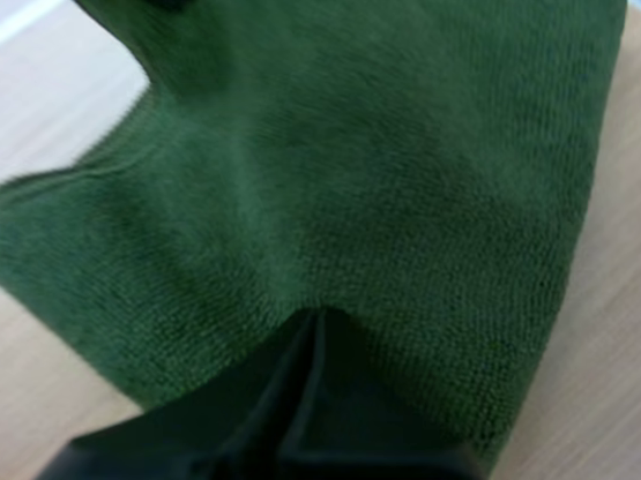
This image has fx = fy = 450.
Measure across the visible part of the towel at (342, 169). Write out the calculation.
Physical size ≈ 16.8 cm
Edge pixels: (116, 128), (584, 214)
Apparent size = √((584 - 116)² + (214 - 128)²) = 476 px
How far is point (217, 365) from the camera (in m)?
0.123
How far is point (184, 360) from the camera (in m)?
0.125
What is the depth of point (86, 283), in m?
0.135
